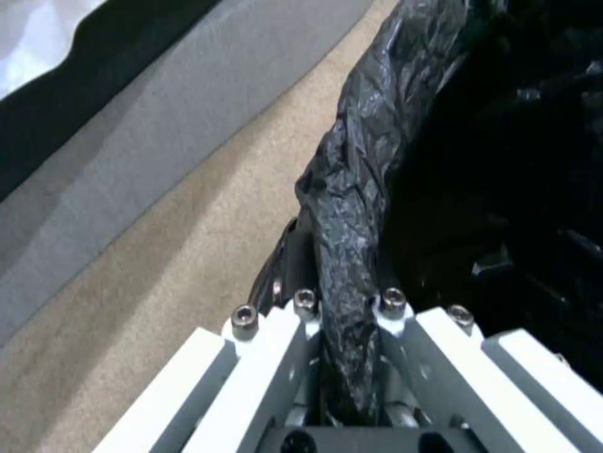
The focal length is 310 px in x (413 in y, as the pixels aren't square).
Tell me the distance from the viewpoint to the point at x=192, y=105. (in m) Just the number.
0.462
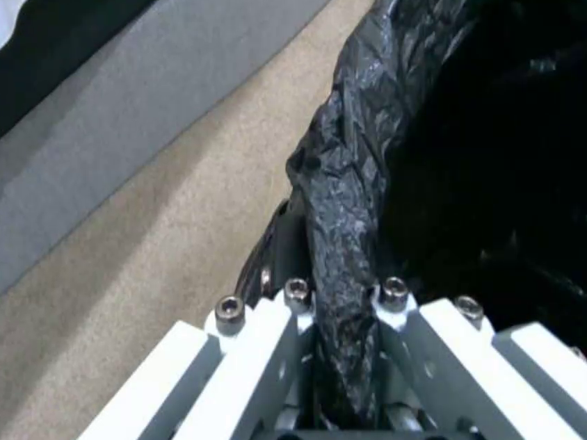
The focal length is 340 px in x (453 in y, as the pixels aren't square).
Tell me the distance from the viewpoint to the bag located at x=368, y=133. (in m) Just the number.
0.113
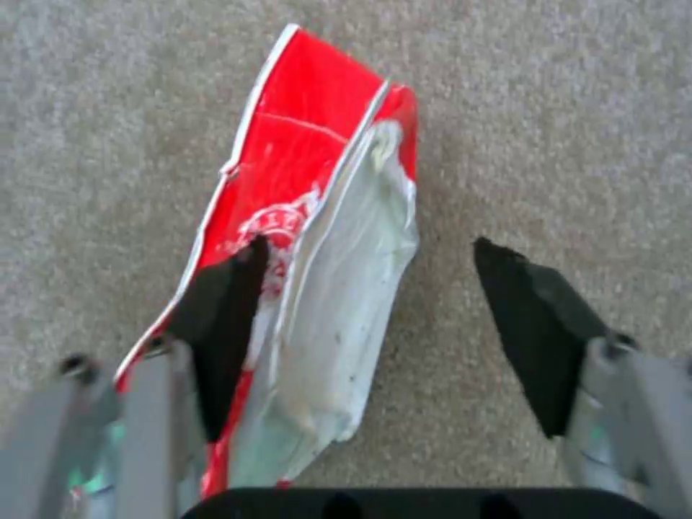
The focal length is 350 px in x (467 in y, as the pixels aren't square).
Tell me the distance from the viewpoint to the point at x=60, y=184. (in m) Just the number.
0.154
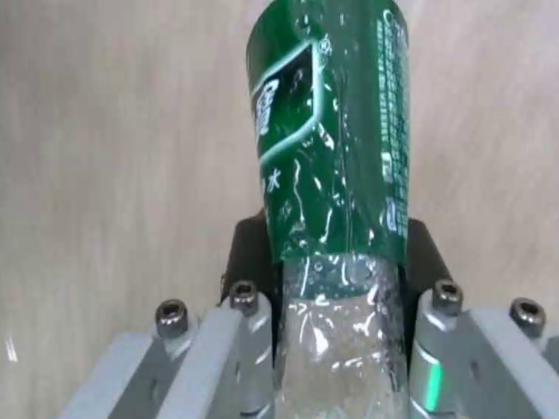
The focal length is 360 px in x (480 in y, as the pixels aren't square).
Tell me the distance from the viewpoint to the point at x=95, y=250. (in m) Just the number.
0.252
